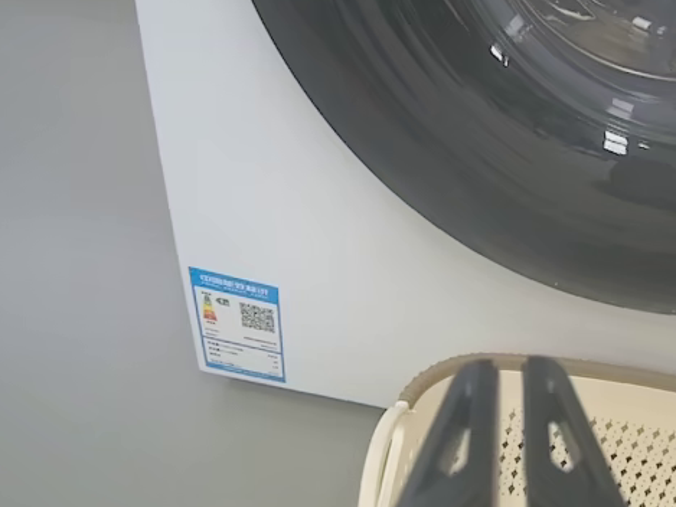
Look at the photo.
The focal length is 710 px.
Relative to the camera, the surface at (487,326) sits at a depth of 50.3 cm.
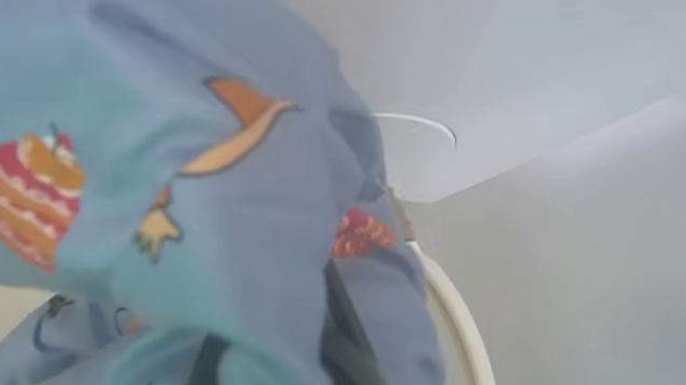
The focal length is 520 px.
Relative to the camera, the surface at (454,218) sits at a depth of 42.2 cm.
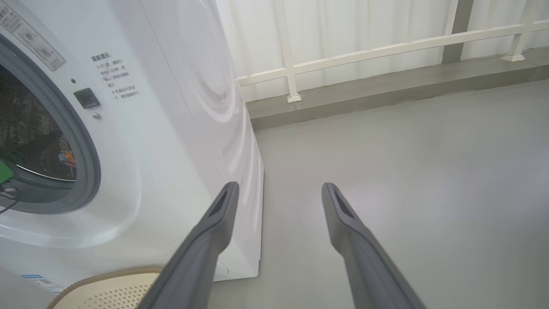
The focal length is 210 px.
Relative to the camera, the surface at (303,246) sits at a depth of 55.0 cm.
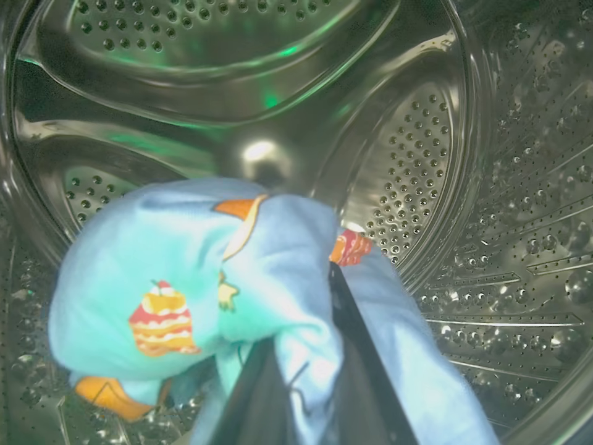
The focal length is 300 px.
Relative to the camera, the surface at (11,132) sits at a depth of 30.7 cm.
